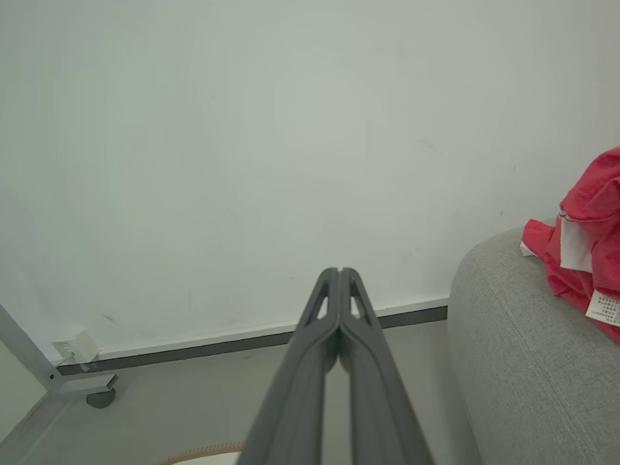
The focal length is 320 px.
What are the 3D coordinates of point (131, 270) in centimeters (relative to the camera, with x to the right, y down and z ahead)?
(-44.8, 9.8, 82.7)

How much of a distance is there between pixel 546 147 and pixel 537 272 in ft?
1.259

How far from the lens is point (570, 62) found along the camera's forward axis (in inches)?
19.48

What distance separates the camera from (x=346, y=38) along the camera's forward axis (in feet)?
1.798

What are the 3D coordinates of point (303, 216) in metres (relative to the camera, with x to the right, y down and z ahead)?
(-0.015, -0.033, 0.693)

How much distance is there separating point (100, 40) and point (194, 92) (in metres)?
0.186

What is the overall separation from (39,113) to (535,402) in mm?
951

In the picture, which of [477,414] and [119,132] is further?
[119,132]

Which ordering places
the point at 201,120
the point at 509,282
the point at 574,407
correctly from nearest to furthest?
the point at 574,407, the point at 509,282, the point at 201,120

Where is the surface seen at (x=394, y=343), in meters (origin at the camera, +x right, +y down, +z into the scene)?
(0.203, 0.269, 0.724)

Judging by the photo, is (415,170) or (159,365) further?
(159,365)

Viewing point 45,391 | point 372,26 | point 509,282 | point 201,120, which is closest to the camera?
point 509,282

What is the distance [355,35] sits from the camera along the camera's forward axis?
543mm

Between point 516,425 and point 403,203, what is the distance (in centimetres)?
47.1

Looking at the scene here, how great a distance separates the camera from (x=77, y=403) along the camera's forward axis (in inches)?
35.04

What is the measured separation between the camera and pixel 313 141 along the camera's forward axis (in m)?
0.627

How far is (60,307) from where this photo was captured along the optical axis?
919mm

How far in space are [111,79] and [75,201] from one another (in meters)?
0.298

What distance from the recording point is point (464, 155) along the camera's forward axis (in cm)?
58.8

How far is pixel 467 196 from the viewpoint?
2.022 ft

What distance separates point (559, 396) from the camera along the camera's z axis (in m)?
0.204

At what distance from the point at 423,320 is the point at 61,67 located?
93.3 cm

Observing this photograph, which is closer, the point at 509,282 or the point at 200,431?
the point at 509,282
